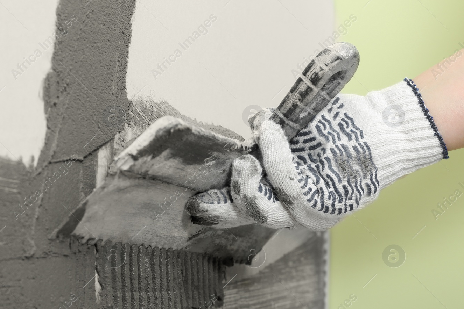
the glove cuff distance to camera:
441 mm
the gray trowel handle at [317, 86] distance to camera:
404 mm
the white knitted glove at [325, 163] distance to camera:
425 mm
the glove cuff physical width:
73 mm
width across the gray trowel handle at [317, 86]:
29 mm
